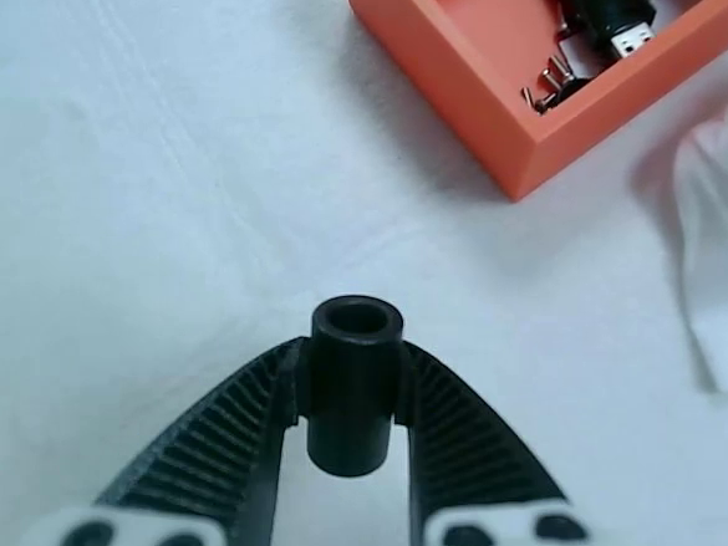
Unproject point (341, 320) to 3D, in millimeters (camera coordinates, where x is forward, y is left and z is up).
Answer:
(134, 5, -11)

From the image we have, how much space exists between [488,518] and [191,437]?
0.167 ft

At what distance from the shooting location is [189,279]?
0.684 ft

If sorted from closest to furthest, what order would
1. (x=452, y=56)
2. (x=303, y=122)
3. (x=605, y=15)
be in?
(x=452, y=56)
(x=605, y=15)
(x=303, y=122)

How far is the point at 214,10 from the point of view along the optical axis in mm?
229

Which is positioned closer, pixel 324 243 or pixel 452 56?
pixel 452 56

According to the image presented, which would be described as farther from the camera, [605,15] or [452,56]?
[605,15]

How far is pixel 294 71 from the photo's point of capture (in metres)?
0.218

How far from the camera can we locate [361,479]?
184mm

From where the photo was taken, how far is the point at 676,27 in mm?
149

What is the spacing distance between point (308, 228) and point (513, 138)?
0.264 feet

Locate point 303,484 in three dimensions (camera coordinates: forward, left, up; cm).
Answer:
(18.7, 2.0, -7.1)

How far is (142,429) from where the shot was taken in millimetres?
200

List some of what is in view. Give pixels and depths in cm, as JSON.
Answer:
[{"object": "black sleeve", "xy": [354, 389], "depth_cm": 12.2}]

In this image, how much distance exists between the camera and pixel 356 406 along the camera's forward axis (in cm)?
12.4

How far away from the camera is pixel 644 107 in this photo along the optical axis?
190 mm

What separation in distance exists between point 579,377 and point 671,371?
28 mm

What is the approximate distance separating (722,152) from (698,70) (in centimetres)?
4.3
